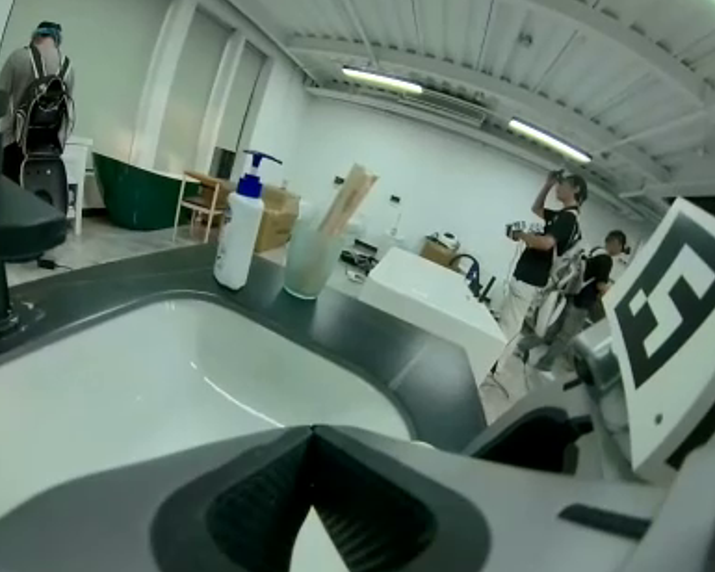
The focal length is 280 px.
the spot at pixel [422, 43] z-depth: 2.66 meters
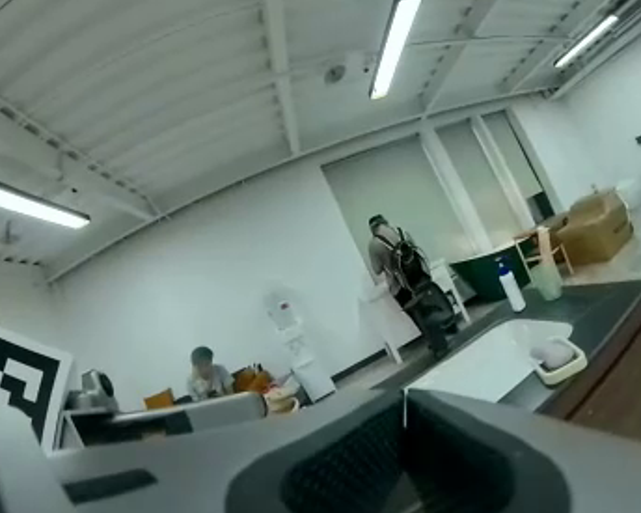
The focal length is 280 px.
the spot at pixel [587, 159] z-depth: 3.30 meters
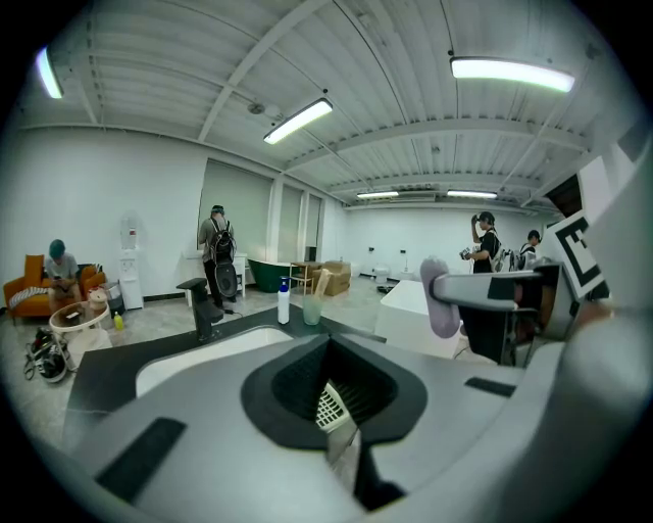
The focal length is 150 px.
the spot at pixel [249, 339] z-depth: 0.44 meters
